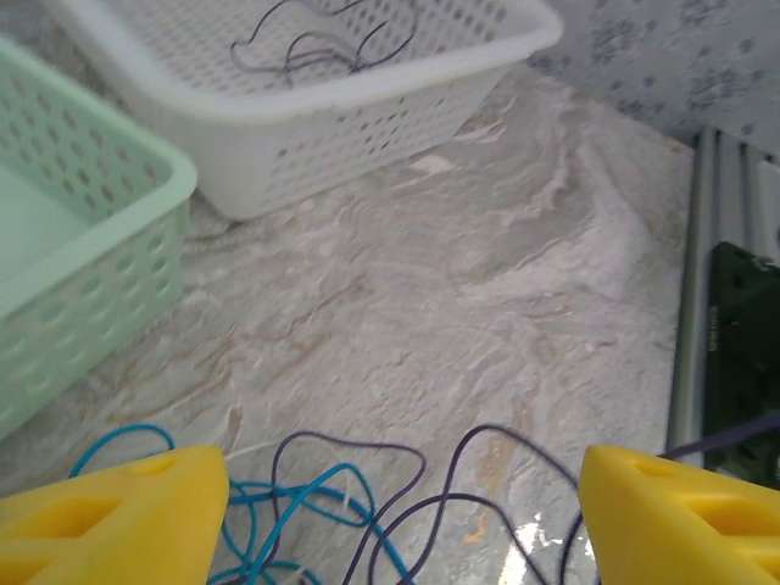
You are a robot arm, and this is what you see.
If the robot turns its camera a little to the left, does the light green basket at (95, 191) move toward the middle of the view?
Yes
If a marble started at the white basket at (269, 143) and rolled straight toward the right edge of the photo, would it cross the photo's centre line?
Yes
